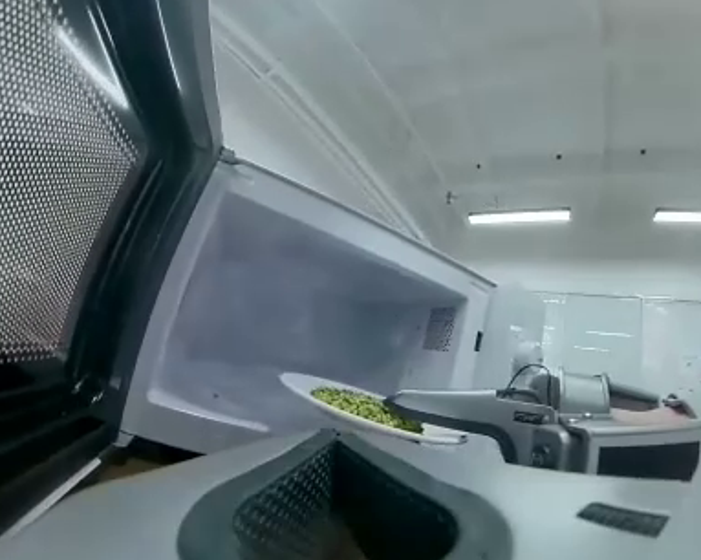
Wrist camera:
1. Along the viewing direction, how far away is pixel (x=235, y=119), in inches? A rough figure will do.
~84in
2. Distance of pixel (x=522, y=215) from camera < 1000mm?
No
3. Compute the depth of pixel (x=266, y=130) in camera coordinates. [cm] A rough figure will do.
~239cm
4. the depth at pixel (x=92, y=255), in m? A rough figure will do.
~0.11m
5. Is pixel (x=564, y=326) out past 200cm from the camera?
Yes
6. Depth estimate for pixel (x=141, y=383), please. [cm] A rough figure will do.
~16cm
